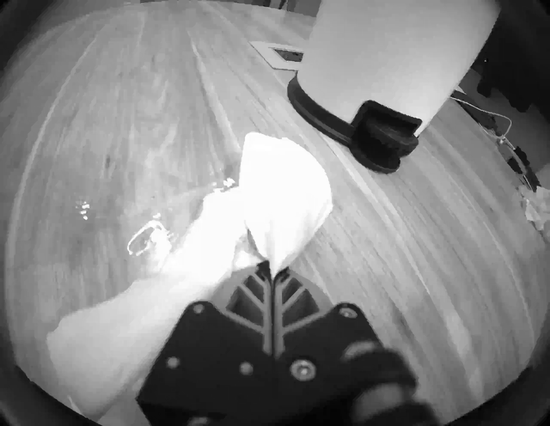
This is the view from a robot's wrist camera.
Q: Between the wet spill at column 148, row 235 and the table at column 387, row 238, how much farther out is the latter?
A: About 42 millimetres
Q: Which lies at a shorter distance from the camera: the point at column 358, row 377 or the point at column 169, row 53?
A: The point at column 358, row 377
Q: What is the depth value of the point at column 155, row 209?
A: About 125 millimetres
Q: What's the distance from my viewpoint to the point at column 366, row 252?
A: About 145 millimetres
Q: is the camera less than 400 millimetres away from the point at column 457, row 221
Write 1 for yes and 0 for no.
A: 1
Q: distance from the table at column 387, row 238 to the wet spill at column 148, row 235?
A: About 167 millimetres
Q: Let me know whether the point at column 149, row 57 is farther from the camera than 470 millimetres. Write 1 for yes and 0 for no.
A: 0
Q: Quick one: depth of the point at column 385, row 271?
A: About 140 millimetres
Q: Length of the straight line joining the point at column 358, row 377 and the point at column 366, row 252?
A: About 109 millimetres
